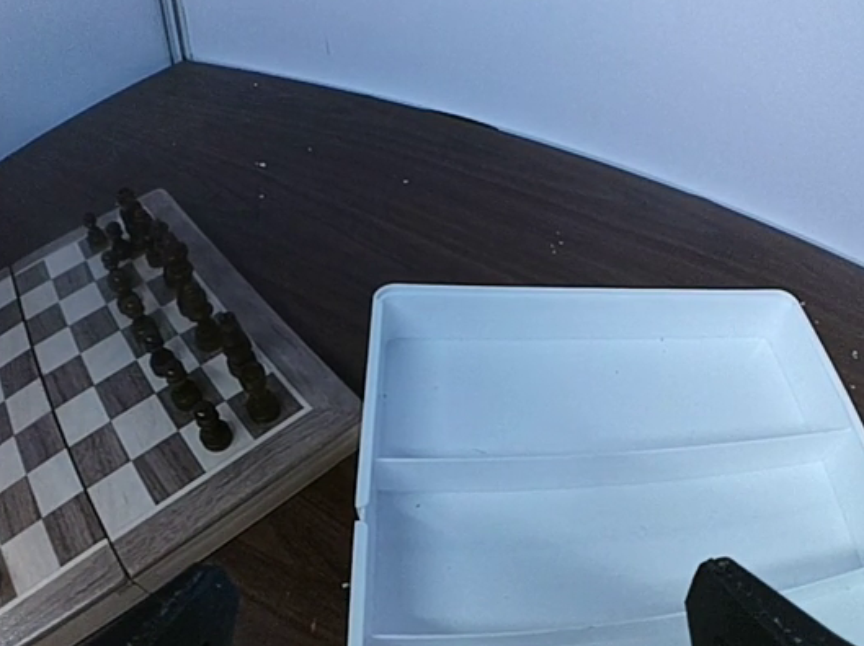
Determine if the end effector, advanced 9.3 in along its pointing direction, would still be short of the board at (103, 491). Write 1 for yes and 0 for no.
0
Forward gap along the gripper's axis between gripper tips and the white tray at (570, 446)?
approx. 0.167 m
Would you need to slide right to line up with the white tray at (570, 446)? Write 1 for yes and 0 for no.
1
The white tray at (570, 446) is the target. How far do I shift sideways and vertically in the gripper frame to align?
right: 0.060 m, then down: 0.093 m
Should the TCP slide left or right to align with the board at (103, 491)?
left
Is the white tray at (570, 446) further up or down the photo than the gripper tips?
up
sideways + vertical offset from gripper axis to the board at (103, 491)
left: 0.171 m, then down: 0.083 m
